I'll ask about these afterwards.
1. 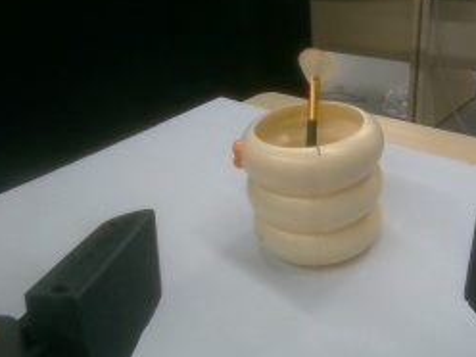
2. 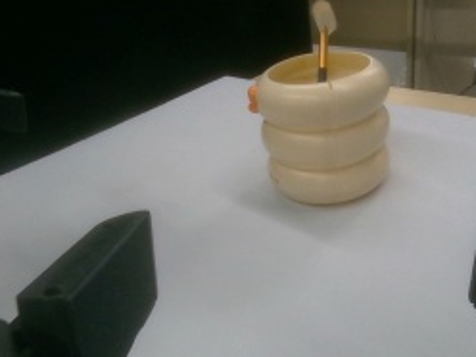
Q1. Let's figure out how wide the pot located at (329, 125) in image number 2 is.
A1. Best guess: 9.8cm.

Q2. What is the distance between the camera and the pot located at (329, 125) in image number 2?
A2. The depth is 29.6cm.

